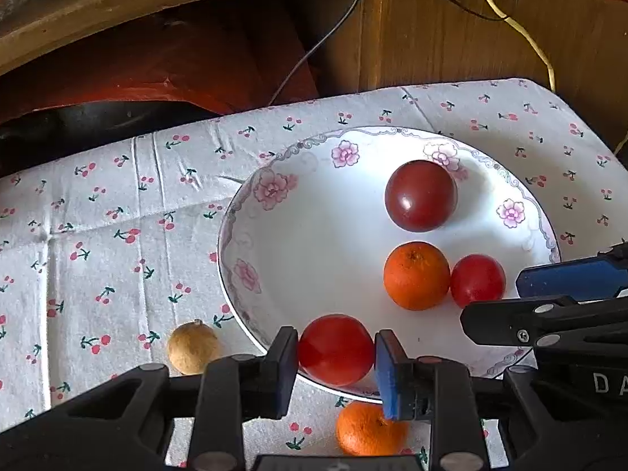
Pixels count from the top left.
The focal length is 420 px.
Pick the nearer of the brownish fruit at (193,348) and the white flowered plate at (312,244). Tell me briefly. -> The brownish fruit, by the look of it.
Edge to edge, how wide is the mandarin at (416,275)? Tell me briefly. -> roughly 34 mm
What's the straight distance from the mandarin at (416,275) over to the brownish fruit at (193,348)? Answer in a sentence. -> They're about 111 mm apart.
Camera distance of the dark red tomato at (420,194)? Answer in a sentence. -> It's about 225 mm away.
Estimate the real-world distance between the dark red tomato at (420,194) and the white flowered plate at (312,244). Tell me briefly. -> Just about 68 mm.
